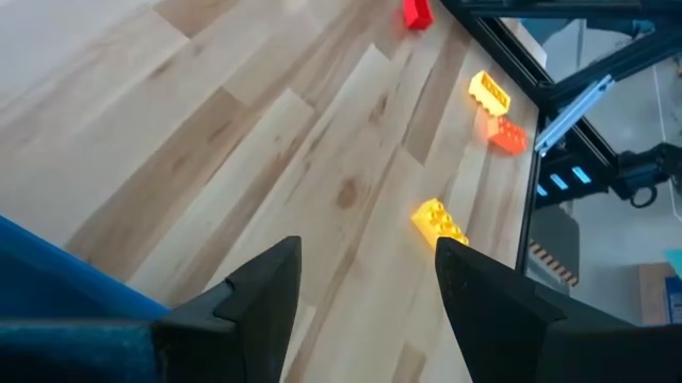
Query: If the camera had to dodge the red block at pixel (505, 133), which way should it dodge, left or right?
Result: Left.
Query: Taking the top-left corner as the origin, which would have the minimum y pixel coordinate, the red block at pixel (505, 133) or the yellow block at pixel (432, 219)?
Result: The red block.
